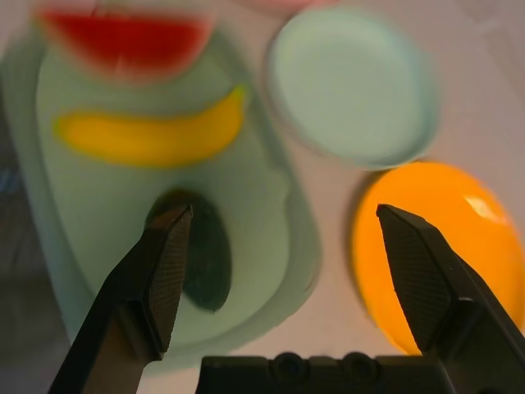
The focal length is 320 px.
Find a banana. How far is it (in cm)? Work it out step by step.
Pixel: (181, 141)
Edges: (73, 147), (242, 121)
Apparent size = √((242 - 73)² + (147 - 121)²) = 171 px
Real size ≈ 14.2 cm
Distance = focal length × real size / apparent size = 320 × 14.2 / 171 = 26.6 cm
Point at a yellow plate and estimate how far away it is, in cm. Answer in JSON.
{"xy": [436, 192], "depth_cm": 32.6}
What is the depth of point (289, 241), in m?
0.280
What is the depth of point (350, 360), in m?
0.062
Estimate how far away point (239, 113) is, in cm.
29.5
